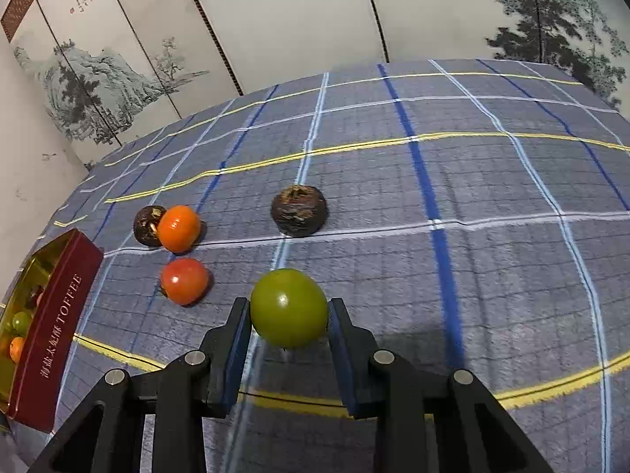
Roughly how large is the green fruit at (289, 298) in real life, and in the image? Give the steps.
Physical span ≈ 3.5 cm
Opposite edges: (289, 268), (289, 347)
Span in the image = 347 − 268 = 79 px
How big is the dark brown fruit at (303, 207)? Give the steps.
Physical span ≈ 3.7 cm
Opposite edges: (276, 224), (323, 196)
Span in the image = √((323 − 276)² + (224 − 196)²) = 55 px
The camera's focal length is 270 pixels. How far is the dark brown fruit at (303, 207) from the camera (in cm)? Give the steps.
Distance = focal length × physical span ÷ span in the image = 270 × 3.7 ÷ 55 = 18.2 cm
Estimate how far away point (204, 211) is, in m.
0.259
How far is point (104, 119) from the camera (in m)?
1.204
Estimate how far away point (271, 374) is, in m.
0.132
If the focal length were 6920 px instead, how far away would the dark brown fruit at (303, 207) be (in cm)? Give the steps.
Distance = focal length × physical span ÷ span in the image = 6920 × 3.7 ÷ 55 = 465.5 cm
